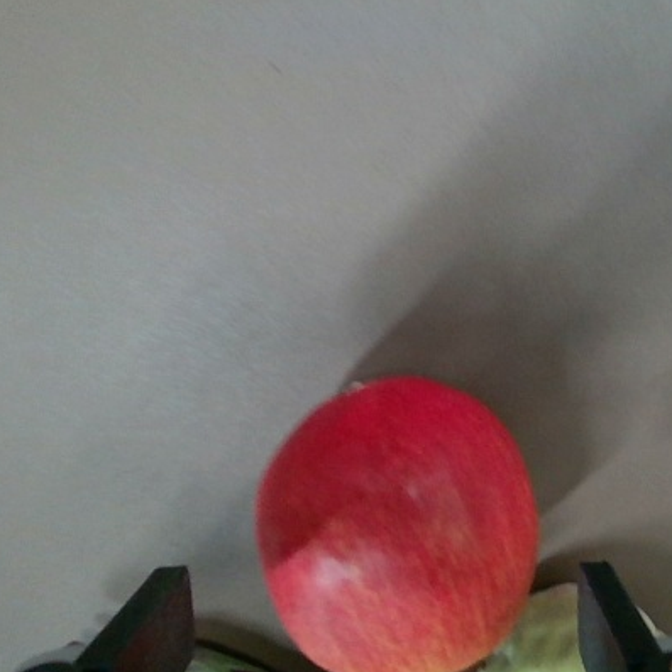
Q1. Along the tool's up/down axis, how far is the red fruit at 396,517 from the gripper's pointing line? No need to be exact. Don't use digits.
A1. Two centimetres up.

